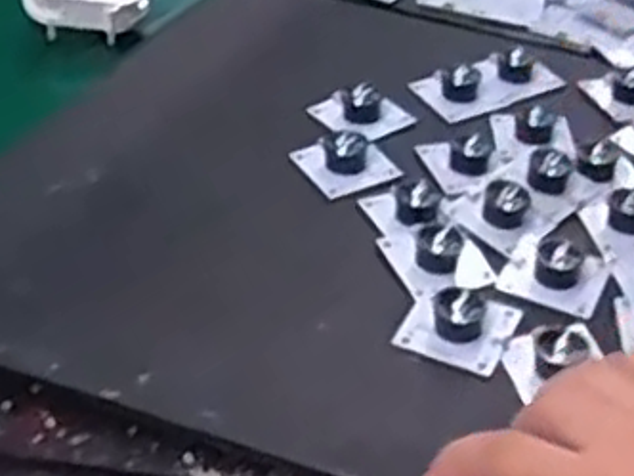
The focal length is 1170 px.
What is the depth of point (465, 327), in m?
0.481
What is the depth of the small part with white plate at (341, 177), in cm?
58.5
